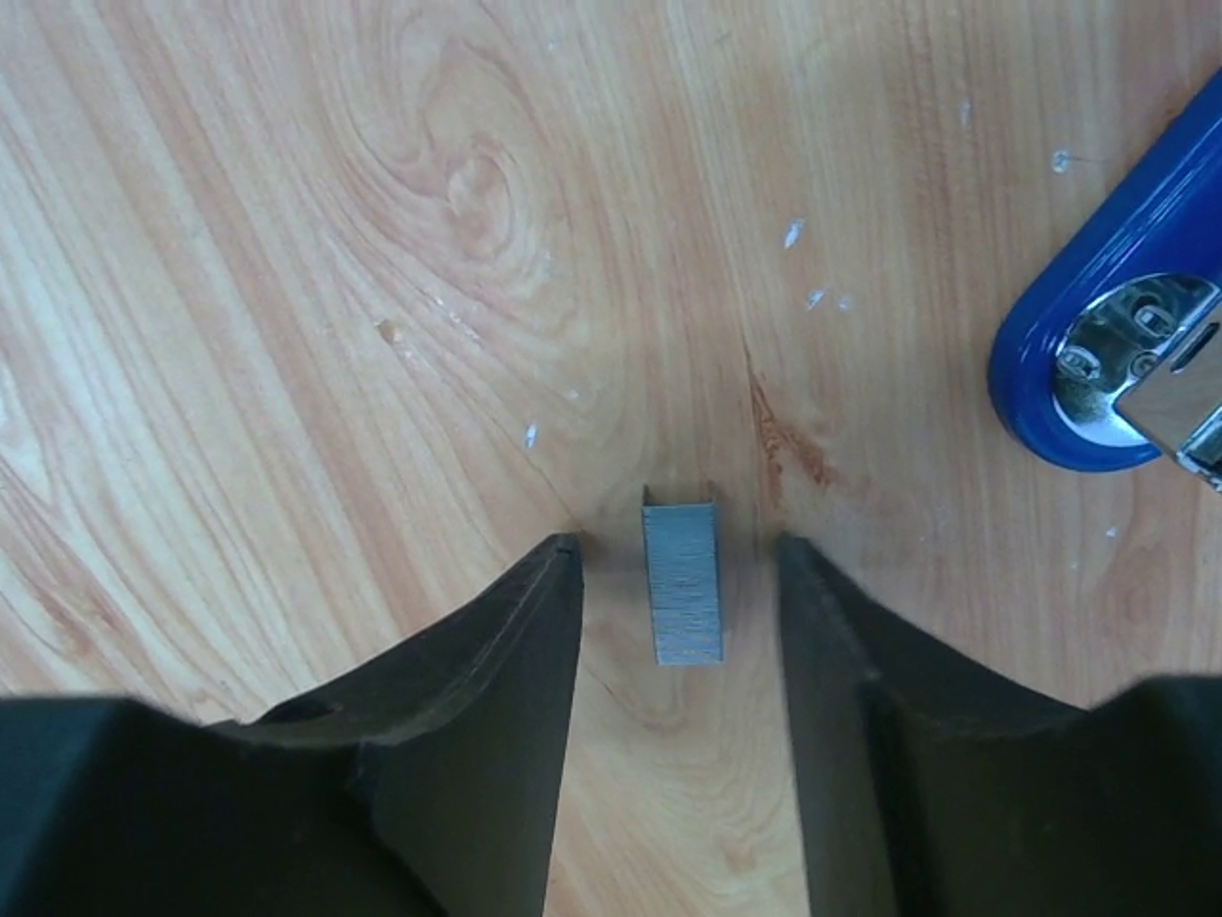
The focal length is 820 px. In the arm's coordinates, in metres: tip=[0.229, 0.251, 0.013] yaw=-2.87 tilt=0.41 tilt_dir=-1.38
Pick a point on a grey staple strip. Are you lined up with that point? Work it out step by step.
Grey staple strip: at (678, 526)
Spot straight below the gripper: (646, 553)
Error right in the picture ≈ 0.006 m
Error up in the picture ≈ 0.008 m
Picture right, in the arm's axes = (cos(yaw), sin(yaw)) = (cos(-2.87), sin(-2.87)) = (-0.963, -0.268)
Picture up, in the arm's axes = (-sin(yaw), cos(yaw)) = (0.268, -0.963)
Move = error right · picture right + error up · picture up = 0.006 · (-0.963, -0.268) + 0.008 · (0.268, -0.963) = (-0.004, -0.009) m
Target = tip + move = (0.229, 0.251) + (-0.004, -0.009) = (0.225, 0.242) m
Length of the move = √((-0.004)² + (-0.009)²) = 0.010 m
Lined up (within 0.02 m)? 0.010 < 0.02, so yes
